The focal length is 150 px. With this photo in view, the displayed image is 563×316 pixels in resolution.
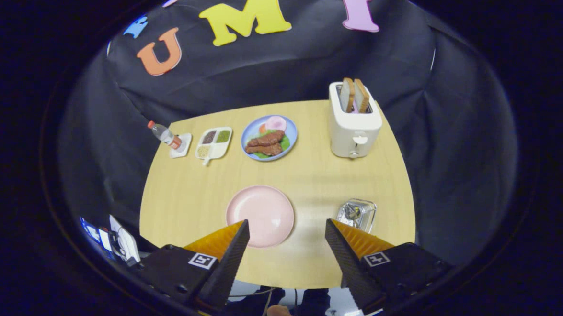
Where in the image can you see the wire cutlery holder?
[357, 213]

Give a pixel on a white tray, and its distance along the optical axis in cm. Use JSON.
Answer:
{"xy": [214, 143], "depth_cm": 58.6}

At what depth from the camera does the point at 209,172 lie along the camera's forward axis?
0.54 metres

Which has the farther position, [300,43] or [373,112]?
[300,43]

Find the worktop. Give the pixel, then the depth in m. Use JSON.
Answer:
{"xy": [315, 182], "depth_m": 0.447}

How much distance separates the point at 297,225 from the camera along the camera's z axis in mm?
382

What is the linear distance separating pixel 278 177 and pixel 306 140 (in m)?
0.18

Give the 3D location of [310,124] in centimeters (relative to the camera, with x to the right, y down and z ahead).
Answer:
(11.1, -15.0, 58.3)

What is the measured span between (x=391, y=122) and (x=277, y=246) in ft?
3.37

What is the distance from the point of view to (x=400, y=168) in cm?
40.8

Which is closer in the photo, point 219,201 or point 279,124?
point 219,201

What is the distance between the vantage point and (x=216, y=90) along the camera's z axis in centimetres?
67.2

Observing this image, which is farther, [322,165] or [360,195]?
[322,165]

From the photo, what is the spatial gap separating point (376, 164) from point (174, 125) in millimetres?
1083

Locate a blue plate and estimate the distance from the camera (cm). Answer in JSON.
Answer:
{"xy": [268, 137], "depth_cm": 52.5}

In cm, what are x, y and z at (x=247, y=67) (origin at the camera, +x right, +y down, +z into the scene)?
(-15.6, -46.2, 56.0)

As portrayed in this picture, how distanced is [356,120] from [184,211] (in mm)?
653

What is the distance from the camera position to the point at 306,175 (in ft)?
1.53

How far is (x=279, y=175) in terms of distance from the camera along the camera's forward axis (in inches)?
19.09

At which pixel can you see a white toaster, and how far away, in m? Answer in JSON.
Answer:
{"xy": [353, 125], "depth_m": 0.333}

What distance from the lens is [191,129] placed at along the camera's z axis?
2.329ft

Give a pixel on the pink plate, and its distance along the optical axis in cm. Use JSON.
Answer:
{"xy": [259, 215], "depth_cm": 41.2}

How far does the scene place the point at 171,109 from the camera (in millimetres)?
764
